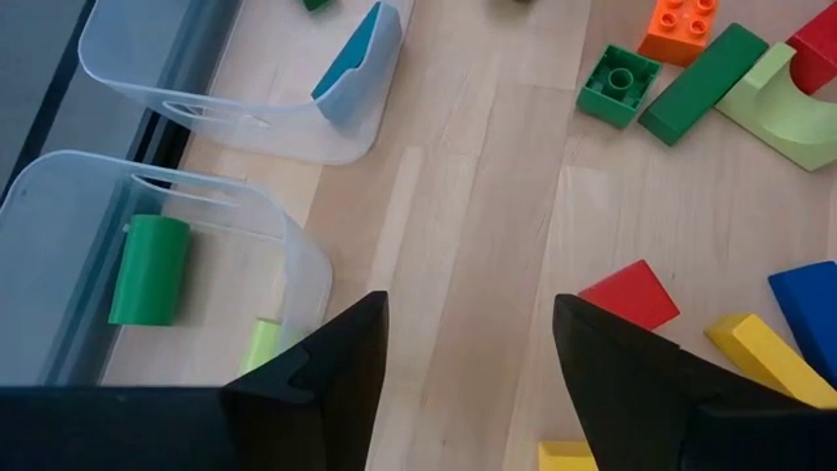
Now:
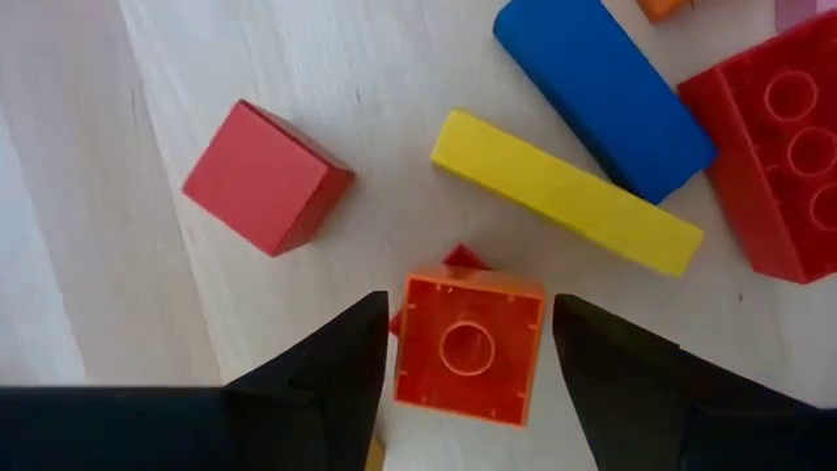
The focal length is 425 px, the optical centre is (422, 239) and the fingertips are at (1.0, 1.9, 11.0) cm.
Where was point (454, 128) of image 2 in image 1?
[751, 323]
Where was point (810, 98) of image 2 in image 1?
out of view
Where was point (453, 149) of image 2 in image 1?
[747, 334]
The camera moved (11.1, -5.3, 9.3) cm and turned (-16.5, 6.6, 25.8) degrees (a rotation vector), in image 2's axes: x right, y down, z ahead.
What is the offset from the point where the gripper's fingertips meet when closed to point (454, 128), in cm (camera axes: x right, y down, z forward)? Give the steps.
Same point in image 1: (751, 323)
Lens distortion: small
Without the rotation = (751, 323) rotated by (16.5, -6.6, -25.8) degrees = (666, 68)
Disparity in x = 666 - 454 = 212 px
Pixels from centre = 666 - 422 = 244 px
Depth = (focal length * move right - pixels from centre * move ahead) / disparity = (425 * 11.1 - 244 * 9.3) / 212 = (4717.5 - 2269.2) / 212 = 2448.3 / 212 = 11.5 cm
Right of the camera = (x - centre x) * depth / focal length = (454 - 422) * 11.5 / 425 = 0.9 cm
Down from the camera = (y - centre y) * depth / focal length = (128 - 239) * 11.5 / 425 = -3.0 cm
Offset = (right, down, depth) - fingertips = (0.9, -3.0, 11.5) - (1.0, 1.9, 11.0) = (-0.1, -4.9, 0.5) cm
Would closing now pinch that exact spot? no
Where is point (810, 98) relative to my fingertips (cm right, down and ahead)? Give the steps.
Same point in image 1: out of view, so can't triangulate
Estimated depth ≈ 11.0 cm
Right of the camera ≈ 10.2 cm
Down from the camera ≈ -3.7 cm
Offset = (right, down, depth) - fingertips = (10.2, -3.7, 11.0) - (1.0, 1.9, 11.0) = (9.2, -5.6, 0.0) cm
Would closing now pinch that exact spot? no
